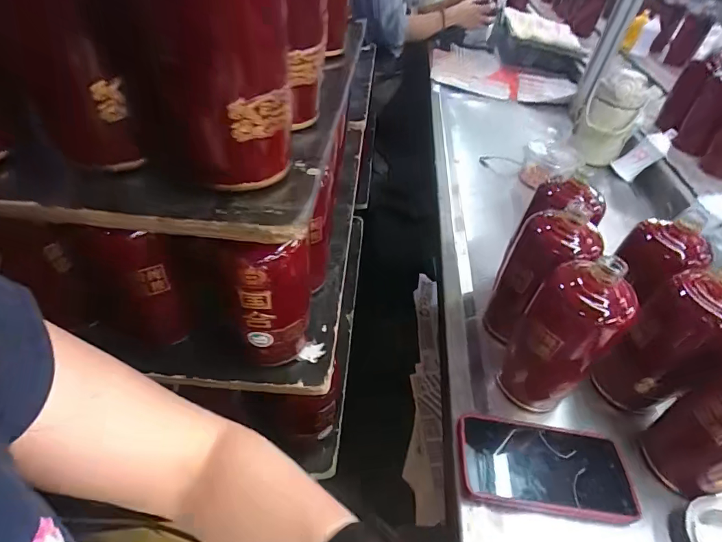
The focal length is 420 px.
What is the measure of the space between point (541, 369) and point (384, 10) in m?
1.259

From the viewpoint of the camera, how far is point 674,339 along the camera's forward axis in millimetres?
416

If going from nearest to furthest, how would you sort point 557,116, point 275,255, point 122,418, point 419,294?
point 122,418
point 275,255
point 419,294
point 557,116

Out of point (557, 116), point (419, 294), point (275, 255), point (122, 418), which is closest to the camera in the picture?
point (122, 418)

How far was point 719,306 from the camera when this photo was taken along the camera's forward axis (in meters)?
0.389

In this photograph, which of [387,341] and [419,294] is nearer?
[419,294]

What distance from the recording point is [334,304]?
20.13 inches

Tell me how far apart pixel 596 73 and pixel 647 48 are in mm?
826

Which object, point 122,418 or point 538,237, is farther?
point 538,237

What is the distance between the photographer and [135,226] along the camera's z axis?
0.282 m

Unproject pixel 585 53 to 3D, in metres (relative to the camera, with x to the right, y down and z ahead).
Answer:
(0.787, -0.760, 1.463)

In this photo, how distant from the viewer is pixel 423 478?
644 mm

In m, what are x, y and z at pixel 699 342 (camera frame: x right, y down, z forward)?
(0.326, 0.069, 0.402)

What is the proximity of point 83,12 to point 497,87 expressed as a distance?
3.832 feet

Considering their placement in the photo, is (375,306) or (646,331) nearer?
(646,331)

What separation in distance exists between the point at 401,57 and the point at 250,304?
139.2 cm

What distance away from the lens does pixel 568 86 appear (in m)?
1.254

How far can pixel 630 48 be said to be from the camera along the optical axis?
1.611 m

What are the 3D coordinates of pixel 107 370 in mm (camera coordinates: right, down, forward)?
(-154, 60, 253)

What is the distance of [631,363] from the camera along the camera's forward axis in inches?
17.75

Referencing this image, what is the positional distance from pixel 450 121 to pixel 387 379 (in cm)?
79.9

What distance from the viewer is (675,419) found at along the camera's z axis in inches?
16.28

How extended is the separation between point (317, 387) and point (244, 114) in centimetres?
27.5
